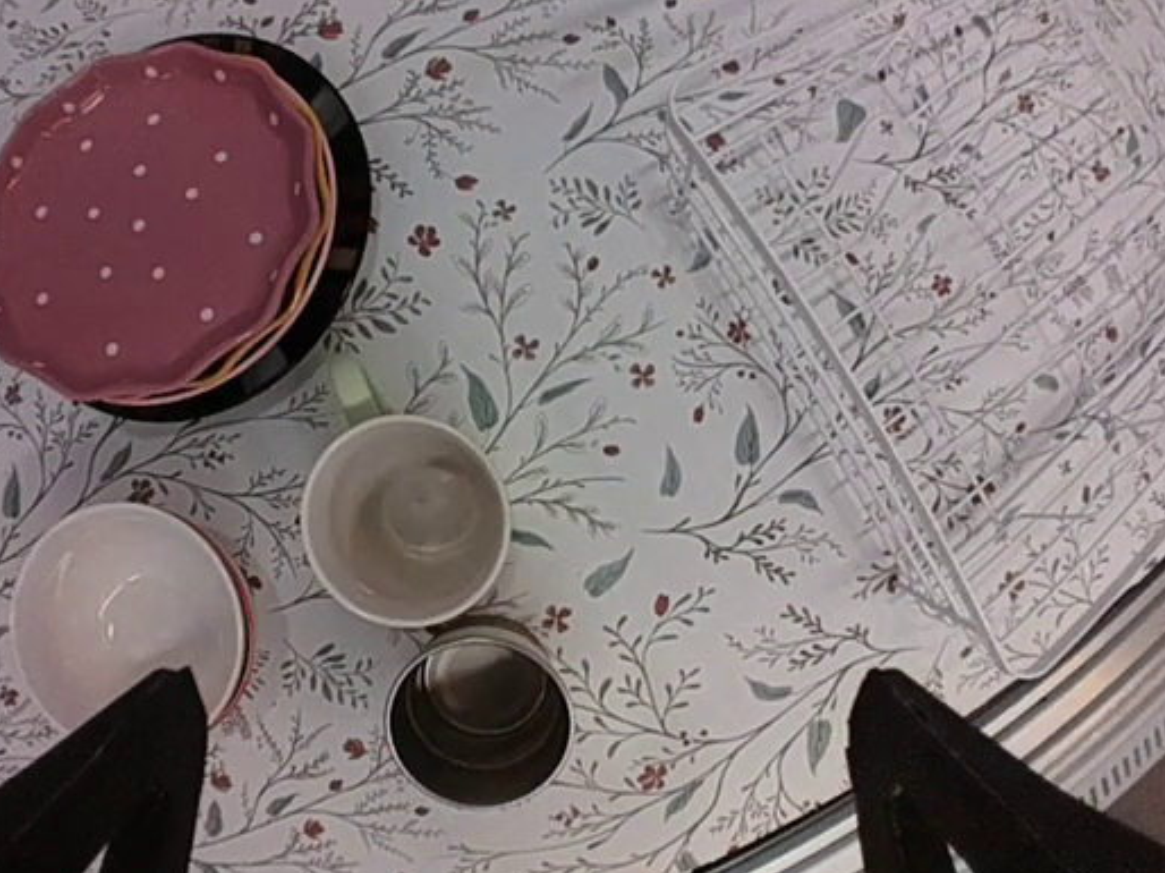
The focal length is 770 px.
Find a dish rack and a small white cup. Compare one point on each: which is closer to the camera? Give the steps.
Dish rack: at (941, 216), depth ≈ 41.9 cm
Small white cup: at (406, 506), depth ≈ 32.3 cm
Depths: 32.3 < 41.9
Answer: small white cup
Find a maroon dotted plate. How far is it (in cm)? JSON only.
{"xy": [146, 218], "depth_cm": 35.5}
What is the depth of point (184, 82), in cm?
37.8
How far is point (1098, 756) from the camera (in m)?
0.354
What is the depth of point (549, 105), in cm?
42.5
